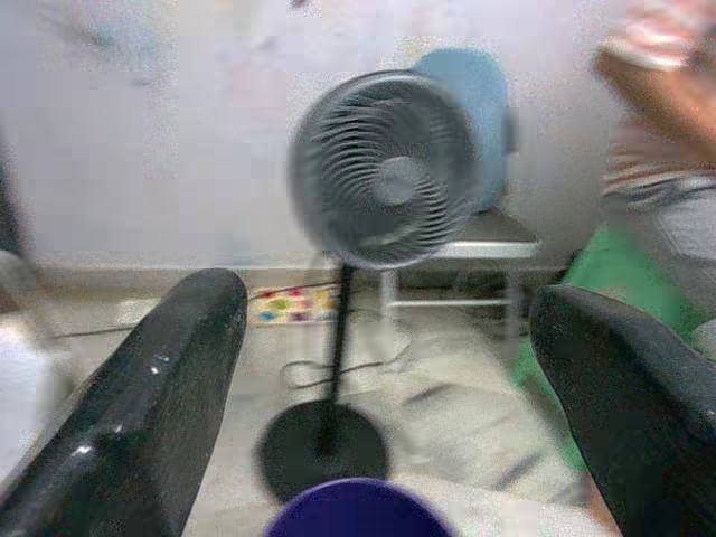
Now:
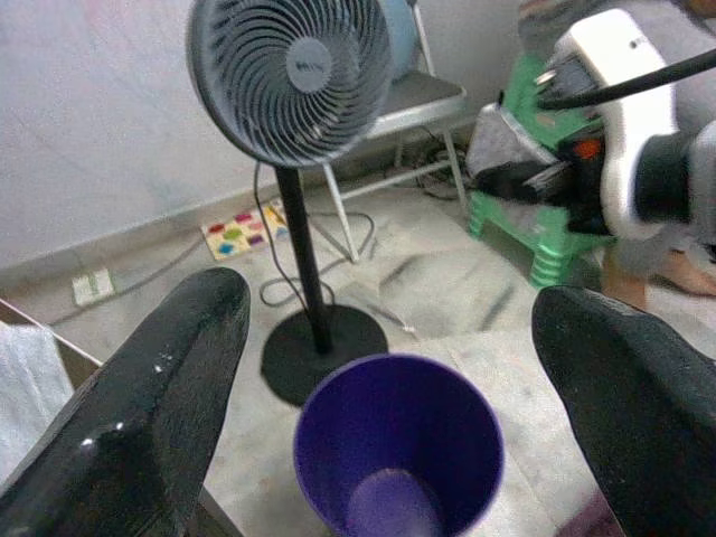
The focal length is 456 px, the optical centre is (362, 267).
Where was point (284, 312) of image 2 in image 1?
[300, 397]
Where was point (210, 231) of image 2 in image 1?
[261, 295]
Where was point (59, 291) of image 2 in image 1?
[107, 306]
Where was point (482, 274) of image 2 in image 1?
[512, 427]
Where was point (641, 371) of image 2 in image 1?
on the gripper
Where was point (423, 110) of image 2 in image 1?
[495, 246]
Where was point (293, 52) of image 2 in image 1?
[385, 165]
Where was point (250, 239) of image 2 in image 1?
[293, 315]
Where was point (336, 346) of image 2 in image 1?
[338, 451]
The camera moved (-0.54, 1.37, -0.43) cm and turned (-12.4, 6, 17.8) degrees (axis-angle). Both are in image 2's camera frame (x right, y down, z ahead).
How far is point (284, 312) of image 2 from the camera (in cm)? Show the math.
In image 1: (300, 397)
Lens distortion: small
With the camera's turn undone = (300, 397) rotated by (12.4, -6, -17.8) degrees = (282, 317)
Disparity in y = 317 - 312 = 5 px, too small to triangulate
Depth by eye ≈ 111.9 cm
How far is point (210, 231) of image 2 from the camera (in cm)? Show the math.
In image 1: (261, 295)
Lens distortion: small
With the camera's turn undone = (261, 295) rotated by (12.4, -6, -17.8) degrees = (208, 235)
Disparity in y = 235 - 231 = 4 px, too small to triangulate
Depth by eye ≈ 136.4 cm
